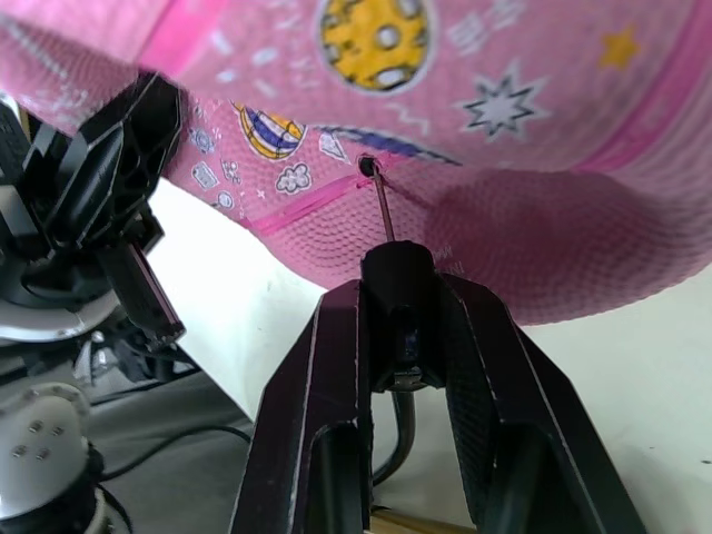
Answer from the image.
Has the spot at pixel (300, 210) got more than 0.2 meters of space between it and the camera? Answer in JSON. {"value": false}
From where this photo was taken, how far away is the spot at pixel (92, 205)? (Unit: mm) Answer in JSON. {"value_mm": 133}
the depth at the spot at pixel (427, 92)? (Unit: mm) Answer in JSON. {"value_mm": 61}
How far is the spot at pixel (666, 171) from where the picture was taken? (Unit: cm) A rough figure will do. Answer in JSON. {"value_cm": 6}
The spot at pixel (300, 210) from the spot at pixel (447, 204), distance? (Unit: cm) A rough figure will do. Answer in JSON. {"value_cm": 5}
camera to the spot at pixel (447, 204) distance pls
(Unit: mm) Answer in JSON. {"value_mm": 110}
